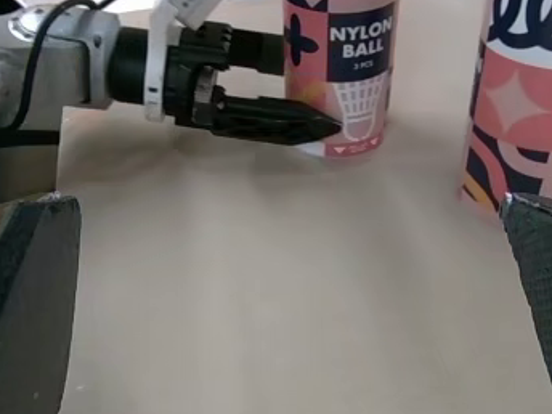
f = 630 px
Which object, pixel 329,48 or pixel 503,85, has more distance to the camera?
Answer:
Pixel 329,48
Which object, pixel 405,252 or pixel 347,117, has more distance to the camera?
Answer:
Pixel 347,117
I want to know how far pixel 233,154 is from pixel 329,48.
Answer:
9.2 cm
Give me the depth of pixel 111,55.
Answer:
37.4 cm
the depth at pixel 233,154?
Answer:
38.9 cm
